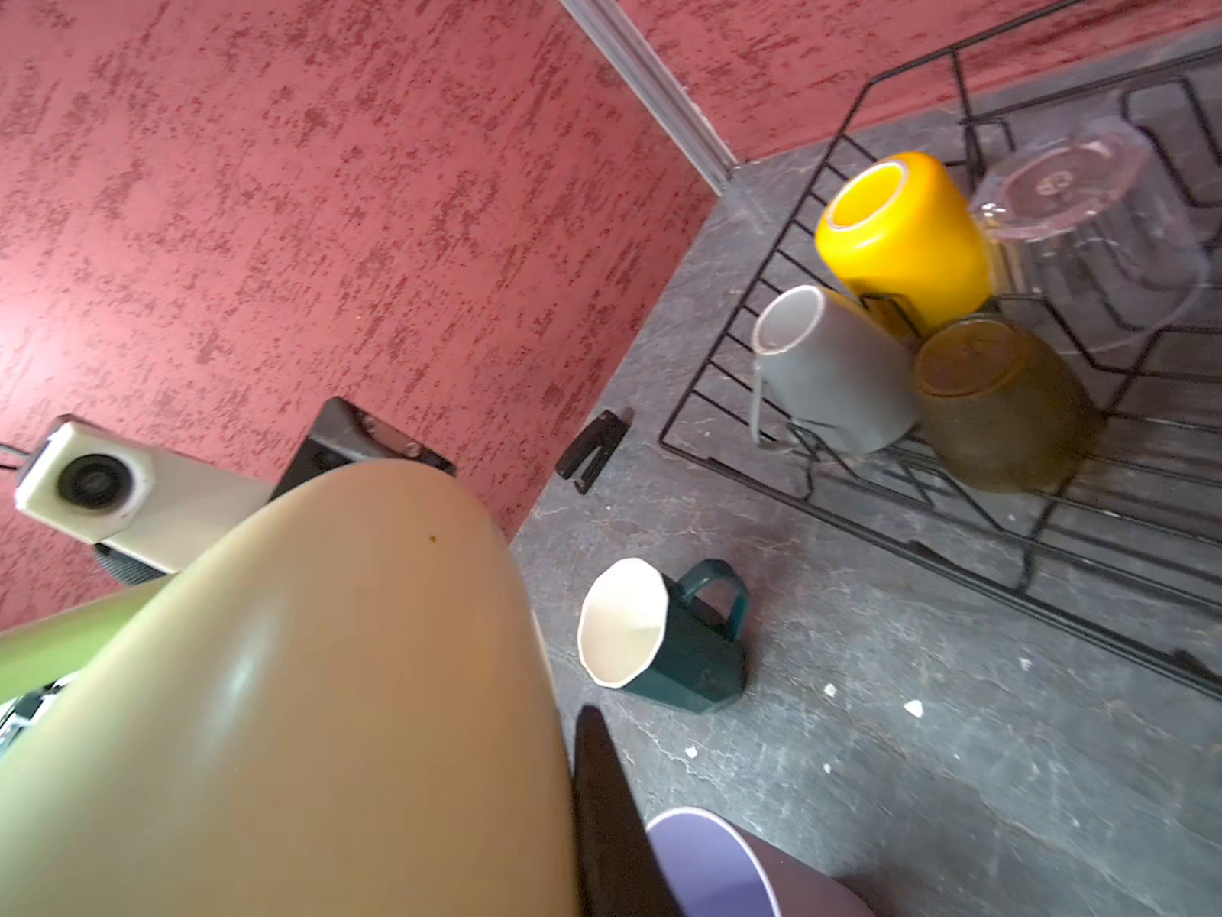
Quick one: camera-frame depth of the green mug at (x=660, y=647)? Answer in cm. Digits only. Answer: 32.3
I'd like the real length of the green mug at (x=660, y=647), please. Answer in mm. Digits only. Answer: 117
